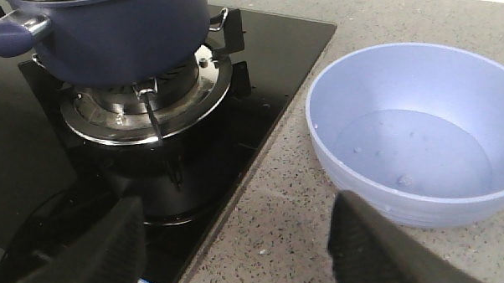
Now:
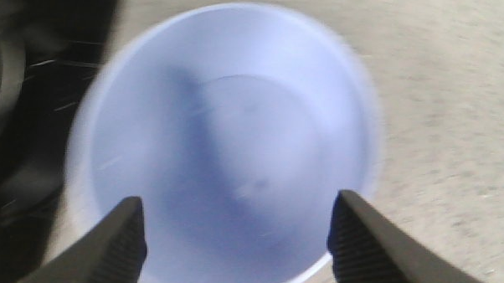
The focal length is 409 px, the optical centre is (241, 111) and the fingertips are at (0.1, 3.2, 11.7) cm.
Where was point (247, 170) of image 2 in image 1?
[407, 167]
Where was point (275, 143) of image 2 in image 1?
[441, 159]
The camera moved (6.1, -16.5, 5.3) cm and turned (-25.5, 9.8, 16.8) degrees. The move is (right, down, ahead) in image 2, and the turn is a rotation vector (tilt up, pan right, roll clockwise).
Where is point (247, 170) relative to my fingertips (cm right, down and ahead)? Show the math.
Same point in image 1: (407, 167)
Lens distortion: small
Corrected for the turn = (407, 167) rotated by (25.5, -9.8, -16.8) degrees = (320, -57)
Parallax in y = -57 − 170 = -227 px
Pixels from centre = -57 − 111 = -168 px
Depth = (focal length × move down − pixels from centre × move ahead) / parallax = (409 × (-16.5) − (-168) × 5.3) / (-227) = (-6748.5 − (-890.4)) / (-227) = -5858.1 / (-227) = 25.8 cm
Right of the camera = (x − centre x) × depth / focal length = (247 − 241) × 25.8 / 409 = 0.4 cm
Down from the camera = (y − centre y) × depth / focal length = (170 − 111) × 25.8 / 409 = 3.7 cm
From the fingertips = (right, down, depth) − fingertips = (0.4, 3.7, 25.8) − (0.1, 3.2, 11.7) = (0.3, 0.5, 14.1) cm
Is that point where the fingertips would close? no
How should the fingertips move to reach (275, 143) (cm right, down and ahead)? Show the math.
Same point in image 1: (441, 159)
Lens distortion: small
Corrected for the turn = (441, 159) rotated by (25.5, -9.8, -16.8) degrees = (350, -75)
Parallax in y = -75 − 143 = -218 px
Pixels from centre = -75 − 111 = -186 px
Depth = (focal length × move down − pixels from centre × move ahead) / parallax = (409 × (-16.5) − (-186) × 5.3) / (-218) = (-6748.5 − (-985.8)) / (-218) = -5762.7 / (-218) = 26.4 cm
Right of the camera = (x − centre x) × depth / focal length = (275 − 241) × 26.4 / 409 = 2.2 cm
Down from the camera = (y − centre y) × depth / focal length = (143 − 111) × 26.4 / 409 = 2.1 cm
From the fingertips = (right, down, depth) − fingertips = (2.2, 2.1, 26.4) − (0.1, 3.2, 11.7) = (2.1, -1.1, 14.7) cm
Is that point where the fingertips would close? no
